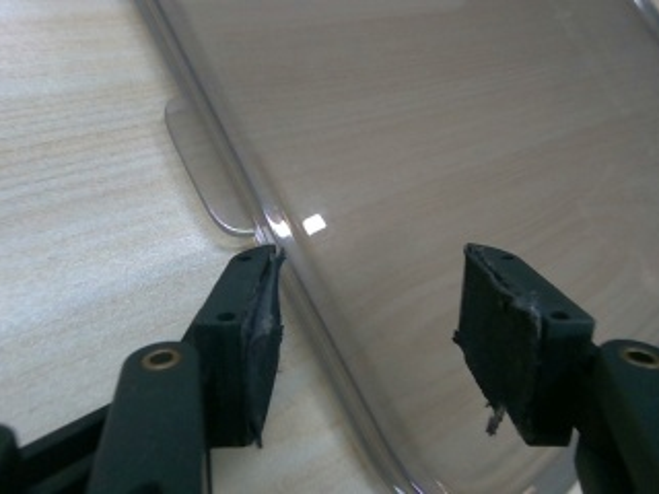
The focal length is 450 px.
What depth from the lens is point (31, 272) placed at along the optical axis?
0.095m

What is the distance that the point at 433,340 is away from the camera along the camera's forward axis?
0.129m

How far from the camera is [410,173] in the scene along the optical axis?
150 millimetres

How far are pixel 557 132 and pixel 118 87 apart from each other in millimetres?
173

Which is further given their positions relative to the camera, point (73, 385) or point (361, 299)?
point (361, 299)

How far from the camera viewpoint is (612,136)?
212 millimetres

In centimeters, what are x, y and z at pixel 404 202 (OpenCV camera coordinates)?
(2.4, -1.4, 14.4)

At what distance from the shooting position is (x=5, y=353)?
0.289 ft

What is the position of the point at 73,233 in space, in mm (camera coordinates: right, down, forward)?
(-58, -3, 101)

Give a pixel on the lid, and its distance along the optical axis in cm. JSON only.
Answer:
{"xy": [474, 124], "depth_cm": 17.4}

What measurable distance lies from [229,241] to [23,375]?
0.051 metres

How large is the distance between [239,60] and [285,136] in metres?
0.029

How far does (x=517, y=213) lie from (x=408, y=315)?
67mm

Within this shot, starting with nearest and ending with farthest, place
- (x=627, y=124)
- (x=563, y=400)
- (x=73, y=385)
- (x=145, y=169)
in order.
(x=563, y=400) → (x=73, y=385) → (x=145, y=169) → (x=627, y=124)

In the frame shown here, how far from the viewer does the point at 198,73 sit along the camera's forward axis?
0.132 meters

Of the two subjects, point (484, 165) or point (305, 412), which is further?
point (484, 165)

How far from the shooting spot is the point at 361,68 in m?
0.160

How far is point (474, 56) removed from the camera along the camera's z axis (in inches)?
7.53
